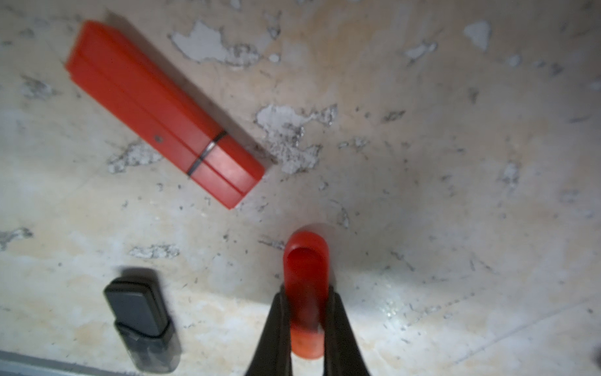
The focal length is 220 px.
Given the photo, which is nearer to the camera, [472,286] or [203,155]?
[203,155]

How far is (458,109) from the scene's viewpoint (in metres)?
0.06

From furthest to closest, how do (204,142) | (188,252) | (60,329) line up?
1. (60,329)
2. (188,252)
3. (204,142)

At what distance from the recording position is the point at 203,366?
0.395ft

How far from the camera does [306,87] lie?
0.06 m

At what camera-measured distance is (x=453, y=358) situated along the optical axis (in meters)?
0.11

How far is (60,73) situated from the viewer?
0.06 metres

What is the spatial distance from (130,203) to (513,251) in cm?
14.4

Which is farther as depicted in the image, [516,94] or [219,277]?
[219,277]

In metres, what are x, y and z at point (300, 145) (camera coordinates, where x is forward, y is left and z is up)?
(0.069, 0.000, 0.012)

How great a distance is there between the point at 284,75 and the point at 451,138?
0.176 feet

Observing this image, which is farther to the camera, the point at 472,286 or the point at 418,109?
the point at 472,286

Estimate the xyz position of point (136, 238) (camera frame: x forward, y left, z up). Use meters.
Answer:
(0.085, 0.063, -0.018)

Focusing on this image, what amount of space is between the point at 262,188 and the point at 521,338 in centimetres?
13.9

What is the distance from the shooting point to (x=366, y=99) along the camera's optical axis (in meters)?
0.06

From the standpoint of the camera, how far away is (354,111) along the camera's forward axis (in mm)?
65

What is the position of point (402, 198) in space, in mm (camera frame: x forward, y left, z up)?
(76, -35, -3)

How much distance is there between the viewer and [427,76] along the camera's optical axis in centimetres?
6.1

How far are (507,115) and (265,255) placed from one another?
0.09 meters

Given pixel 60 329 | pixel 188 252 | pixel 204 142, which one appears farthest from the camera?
pixel 60 329

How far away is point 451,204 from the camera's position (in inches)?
3.03

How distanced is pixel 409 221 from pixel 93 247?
122 millimetres

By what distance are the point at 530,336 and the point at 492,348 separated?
1.7 centimetres
